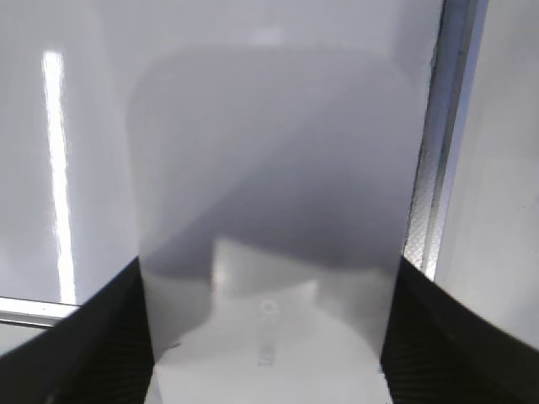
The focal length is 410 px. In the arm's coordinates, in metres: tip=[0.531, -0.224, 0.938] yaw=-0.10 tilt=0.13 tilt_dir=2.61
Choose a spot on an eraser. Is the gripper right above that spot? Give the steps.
Eraser: at (269, 194)
Spot straight below the gripper: (267, 273)
Error right in the picture ≈ 0.001 m
Error up in the picture ≈ 0.029 m
Picture right, in the arm's axes = (cos(yaw), sin(yaw)) = (cos(-0.10), sin(-0.10)) = (0.995, -0.100)
Picture up, in the arm's axes = (-sin(yaw), cos(yaw)) = (0.100, 0.995)
Move = error right × picture right + error up × picture up = 0.001 × (0.995, -0.100) + 0.029 × (0.100, 0.995) = (0.004, 0.029) m
New position = tip + move = (0.531, -0.224) + (0.004, 0.029) = (0.535, -0.195) m
Length of the move = √(0.004² + 0.029²) = 0.029 m
Lined up (within 0.02 m)? 0.029 ≥ 0.02, so no
